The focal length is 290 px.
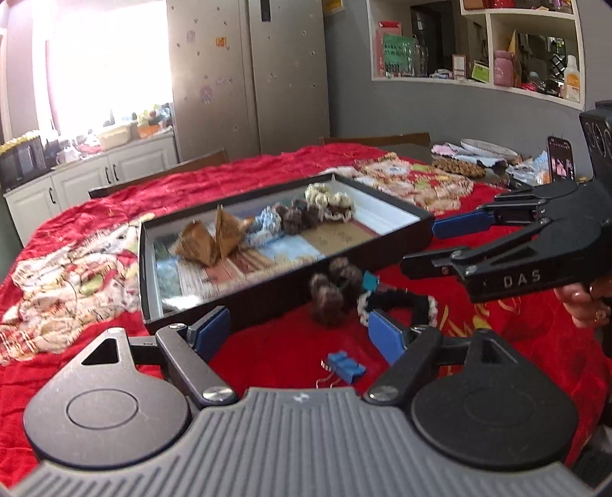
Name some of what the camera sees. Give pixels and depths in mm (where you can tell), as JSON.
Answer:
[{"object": "brown pom-pom tie", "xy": [332, 286]}, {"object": "black-and-white scrunchie", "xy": [401, 304], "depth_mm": 230}, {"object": "shallow black tray", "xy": [148, 283]}, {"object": "phone", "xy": [560, 161]}, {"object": "woven mat", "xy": [454, 167], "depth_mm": 651}]

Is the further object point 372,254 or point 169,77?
point 169,77

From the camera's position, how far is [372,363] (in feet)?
0.62

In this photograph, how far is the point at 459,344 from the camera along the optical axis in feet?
0.28

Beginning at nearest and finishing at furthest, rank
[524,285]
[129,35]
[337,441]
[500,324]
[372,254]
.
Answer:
[337,441], [524,285], [500,324], [372,254], [129,35]

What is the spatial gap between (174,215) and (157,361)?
318 mm

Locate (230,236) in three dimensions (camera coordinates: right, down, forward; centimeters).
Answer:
(-8.1, -0.7, 31.3)

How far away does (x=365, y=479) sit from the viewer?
3.5 centimetres

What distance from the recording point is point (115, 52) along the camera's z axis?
1.44m

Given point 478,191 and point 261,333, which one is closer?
point 261,333

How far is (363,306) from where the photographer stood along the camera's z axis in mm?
216

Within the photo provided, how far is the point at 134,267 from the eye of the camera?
321mm

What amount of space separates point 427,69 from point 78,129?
2.40 metres

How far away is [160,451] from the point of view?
39mm

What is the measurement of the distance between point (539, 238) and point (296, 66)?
1.65m

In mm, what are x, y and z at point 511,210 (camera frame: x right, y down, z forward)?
(164, -26, 178)

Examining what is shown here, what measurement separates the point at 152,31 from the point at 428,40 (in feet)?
8.94

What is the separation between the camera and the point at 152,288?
0.26 m
